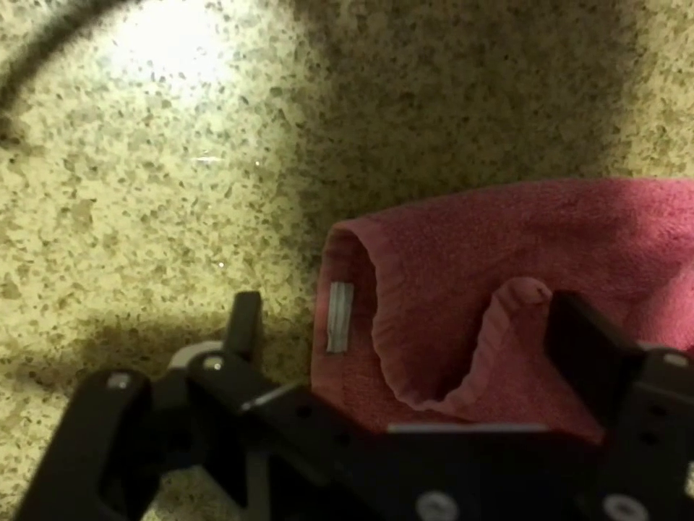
Looking at the pale tag seen at (340,317) and pixel (61,243), what sits nearer the lens is pixel (61,243).
Looking at pixel (84,299) and the towel seen at (574,224), what sits nearer the lens is pixel (84,299).
Taking depth into account, pixel (416,404) and the towel seen at (574,224) are 4.0 in apart.
The Euclidean distance from the pale tag seen at (340,317) to pixel (306,77) measures 3.8 in.
Looking through the camera, pixel (266,352) is about 8.4 in away.
The distance from pixel (435,85) to pixel (266,352) is 5.1 in.
From the lens, pixel (435,85) is about 8.7 in away.
